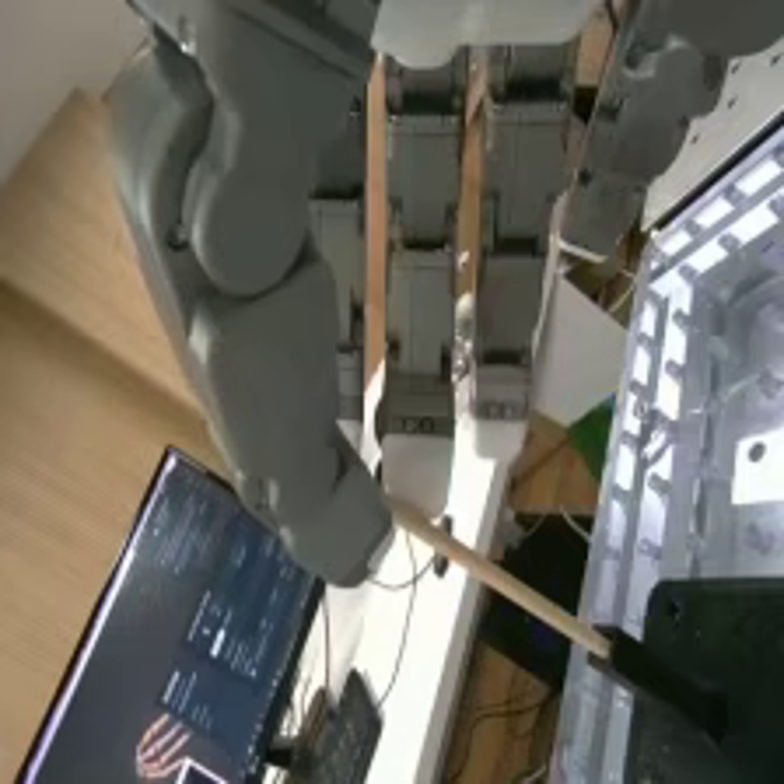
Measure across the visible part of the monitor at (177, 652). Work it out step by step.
Physical span ≈ 32.8 cm
Edges: (95, 615), (286, 701)
Span in pixels = sqrt((286 - 95)^2 + (701 - 615)^2) = 209 px
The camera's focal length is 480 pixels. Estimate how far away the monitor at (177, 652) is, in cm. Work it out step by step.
Distance from the camera = focal length * physical span / span in pixels = 480 * 32.8 / 209 = 75.3 cm
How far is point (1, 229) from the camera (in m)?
2.227
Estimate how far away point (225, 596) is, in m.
0.799
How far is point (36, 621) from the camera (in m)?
2.130
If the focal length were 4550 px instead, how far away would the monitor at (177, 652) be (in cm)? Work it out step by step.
Distance from the camera = focal length * physical span / span in pixels = 4550 * 32.8 / 209 = 714.1 cm
